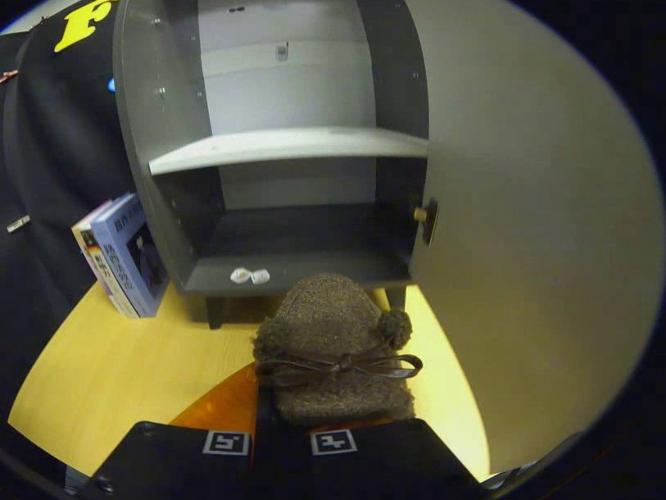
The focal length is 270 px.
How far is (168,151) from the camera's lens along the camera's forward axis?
293mm

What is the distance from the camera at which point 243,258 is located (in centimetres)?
40.6

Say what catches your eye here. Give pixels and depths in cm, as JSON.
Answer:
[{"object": "yellow wooden table", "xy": [120, 366], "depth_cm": 31.3}, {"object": "grey shoe cabinet", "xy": [161, 112], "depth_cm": 26.2}, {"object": "brown fuzzy shoe", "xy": [333, 334], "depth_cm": 12.3}, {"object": "pale shelf", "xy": [284, 144], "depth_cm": 27.2}]

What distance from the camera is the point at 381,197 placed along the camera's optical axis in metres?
0.543

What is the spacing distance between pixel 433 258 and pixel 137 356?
49.8 centimetres

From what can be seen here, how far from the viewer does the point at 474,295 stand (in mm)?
227

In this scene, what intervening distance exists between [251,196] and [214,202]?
0.100 meters

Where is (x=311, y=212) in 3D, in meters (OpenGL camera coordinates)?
(-0.044, 0.091, -0.567)

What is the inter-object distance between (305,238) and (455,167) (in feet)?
0.963

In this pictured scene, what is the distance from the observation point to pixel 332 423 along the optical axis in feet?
0.267

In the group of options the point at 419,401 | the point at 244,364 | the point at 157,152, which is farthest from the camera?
the point at 244,364

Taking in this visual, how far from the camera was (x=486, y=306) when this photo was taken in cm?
20.9

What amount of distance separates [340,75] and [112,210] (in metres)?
0.521

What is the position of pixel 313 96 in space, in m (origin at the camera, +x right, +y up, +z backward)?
(-0.023, 0.352, -0.456)

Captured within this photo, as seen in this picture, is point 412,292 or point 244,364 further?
point 412,292

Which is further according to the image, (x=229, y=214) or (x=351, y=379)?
(x=229, y=214)

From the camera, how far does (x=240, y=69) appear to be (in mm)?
397

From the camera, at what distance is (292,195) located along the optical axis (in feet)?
1.934
